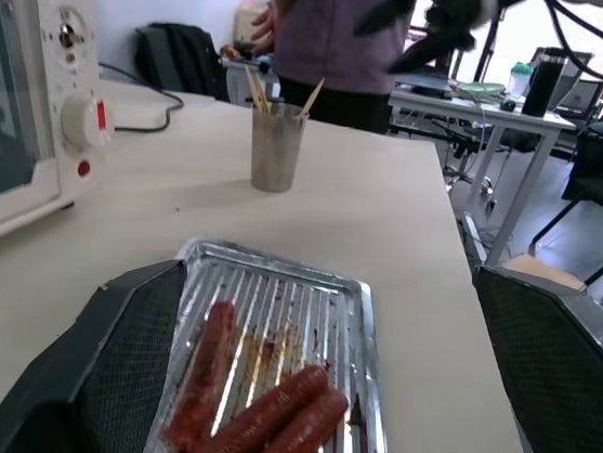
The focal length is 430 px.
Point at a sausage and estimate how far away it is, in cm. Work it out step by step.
Position in the image: (245, 425)
Edge pixels: (234, 417), (260, 446)
Span in the image = sqrt((260 - 234)^2 + (446 - 417)^2) = 39 px
Real span: about 1.7 cm
Distance from the camera = focal length * real span / span in the image = 430 * 1.7 / 39 = 18.7 cm
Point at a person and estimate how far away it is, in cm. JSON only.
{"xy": [328, 43], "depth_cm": 97.3}
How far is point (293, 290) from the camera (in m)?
0.310
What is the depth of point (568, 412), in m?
0.068
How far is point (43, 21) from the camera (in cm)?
27.4
